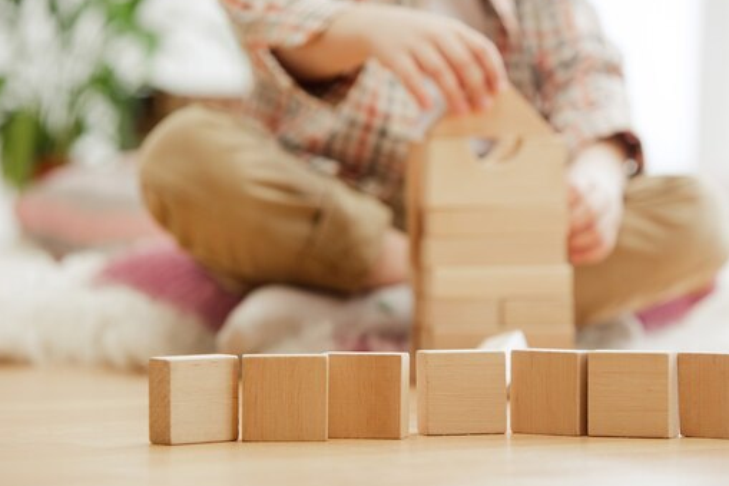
[request] which of the pink cushion near [86, 210] and pixel [155, 167] does the camera see from farther away
[reply] the pink cushion near [86, 210]
[request] The wooden block near [497, 281] to the pink cushion near [86, 210], how far?
[reply] 3.5 feet
[request] Tell me the distance between the camera and the row of wooden blocks.
[reply] 3.4 feet
[request] What's the distance to the block tower from the camera position?
[reply] 4.2 feet
[request] Pixel [506, 389] is it farther from camera than the wooden block near [497, 281]? Yes or no?
[reply] no
[request] How far is pixel [371, 45] from where the picture was taken?
[reply] 4.2 feet
